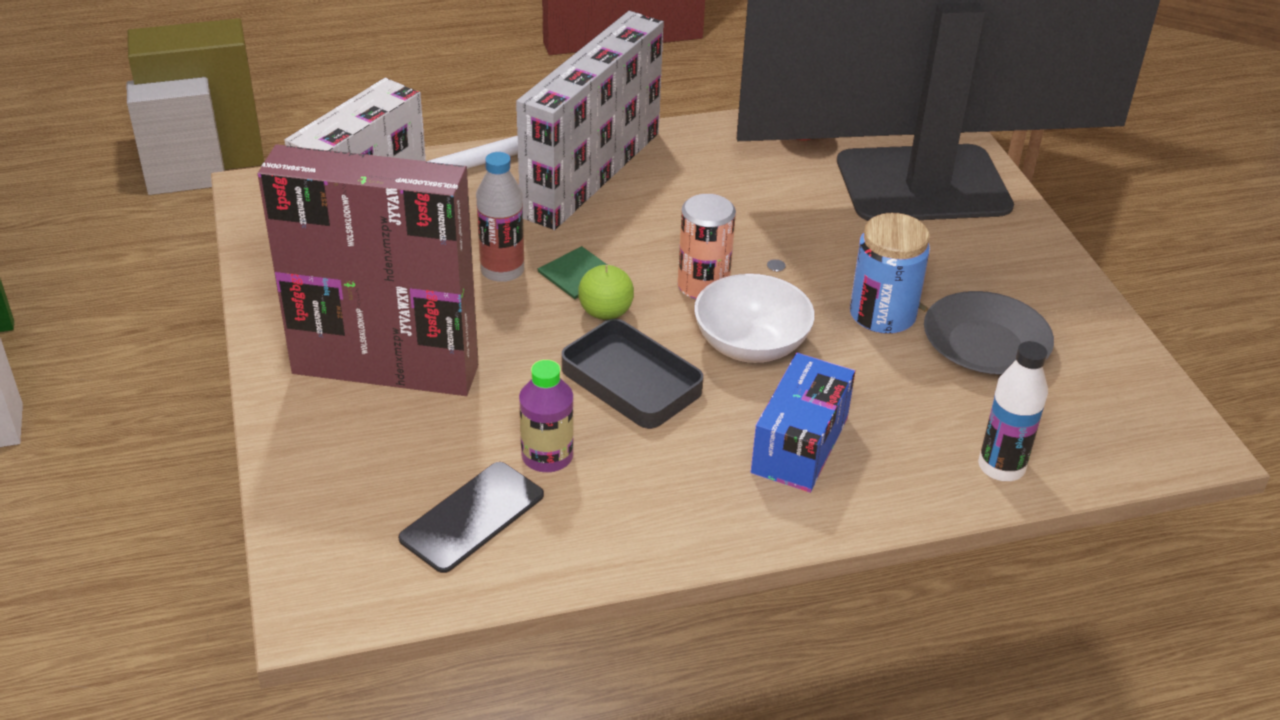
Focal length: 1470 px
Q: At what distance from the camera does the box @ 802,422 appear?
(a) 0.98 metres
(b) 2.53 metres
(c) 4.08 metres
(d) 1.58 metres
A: d
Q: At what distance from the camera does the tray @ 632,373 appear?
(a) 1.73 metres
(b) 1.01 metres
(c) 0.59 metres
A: a
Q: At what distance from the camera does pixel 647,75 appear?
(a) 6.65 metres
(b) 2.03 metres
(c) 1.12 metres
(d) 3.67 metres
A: b
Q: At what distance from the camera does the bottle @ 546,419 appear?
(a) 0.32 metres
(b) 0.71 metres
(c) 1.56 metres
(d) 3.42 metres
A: c
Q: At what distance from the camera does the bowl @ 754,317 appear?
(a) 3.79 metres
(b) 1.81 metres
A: b
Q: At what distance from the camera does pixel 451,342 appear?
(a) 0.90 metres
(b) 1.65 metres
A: b
